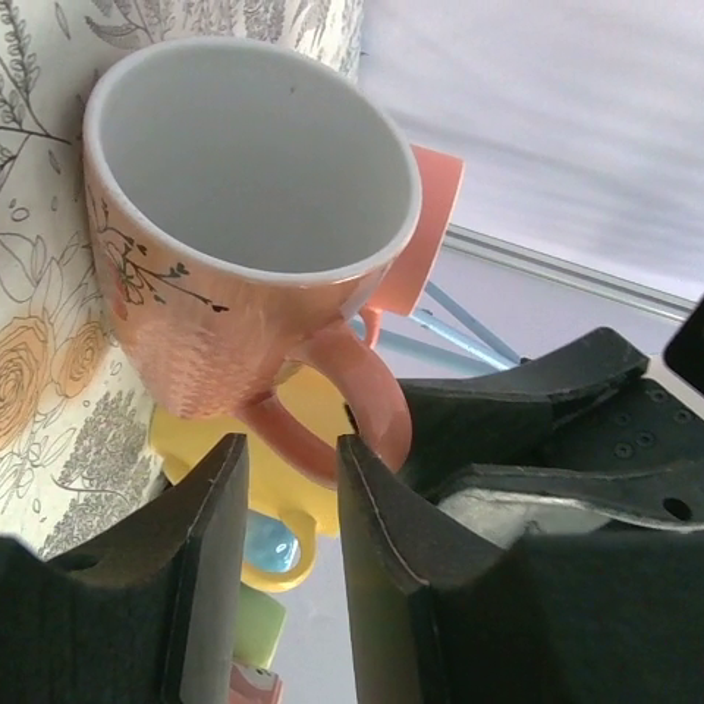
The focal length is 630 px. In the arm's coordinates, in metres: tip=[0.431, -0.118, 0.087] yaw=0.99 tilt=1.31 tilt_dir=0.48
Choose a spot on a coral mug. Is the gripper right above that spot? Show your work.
Coral mug: at (255, 182)
Going straight down, the gripper lands at: (294, 438)
Offset right in the image ~ 0.072 m, ignoring height (the point only appears left of the landing spot because of the viewpoint)
Offset up in the image ~ -0.026 m, ignoring height (the point only appears above the landing spot because of the viewpoint)
Image right, in the arm's axes = (cos(yaw), sin(yaw)) = (cos(0.99), sin(0.99)) = (0.549, 0.836)
Image up, in the arm's axes = (-sin(yaw), cos(yaw)) = (-0.836, 0.549)
Move = offset right * image right + offset up * image up = 0.072 * (0.549, 0.836) + (-0.026) * (-0.836, 0.549) = (0.061, 0.046) m
New position = tip + move = (0.431, -0.118) + (0.061, 0.046) = (0.492, -0.072) m
Distance to move = sqrt(0.061**2 + 0.046**2) = 0.076 m
Lined up (within 0.02 m)? 0.076 >= 0.02, so no
